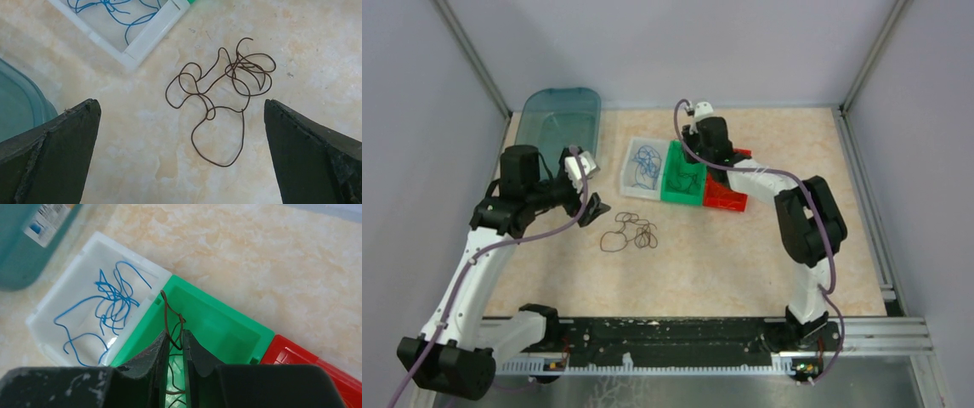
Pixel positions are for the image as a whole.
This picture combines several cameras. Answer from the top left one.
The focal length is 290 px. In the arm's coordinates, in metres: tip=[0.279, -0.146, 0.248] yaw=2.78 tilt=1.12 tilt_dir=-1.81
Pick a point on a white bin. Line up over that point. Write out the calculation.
White bin: pixel (150, 41)
Where the gripper would land: (222, 127)
Offset right in the image ≈ -0.087 m
Offset up in the image ≈ 0.109 m
Image right, in the arm's axes = (cos(yaw), sin(yaw)) = (cos(2.78), sin(2.78)) = (-0.935, 0.354)
Image up, in the arm's axes = (-sin(yaw), cos(yaw)) = (-0.354, -0.935)
Move = offset right · image right + offset up · image up = -0.087 · (-0.935, 0.354) + 0.109 · (-0.354, -0.935) = (0.043, -0.133) m
New position = tip + move = (0.279, -0.146) + (0.043, -0.133) = (0.322, -0.279) m
Length of the move = √(0.043² + (-0.133)²) = 0.140 m
Lined up already (within 0.02 m)? 0.140 ≥ 0.02, so no
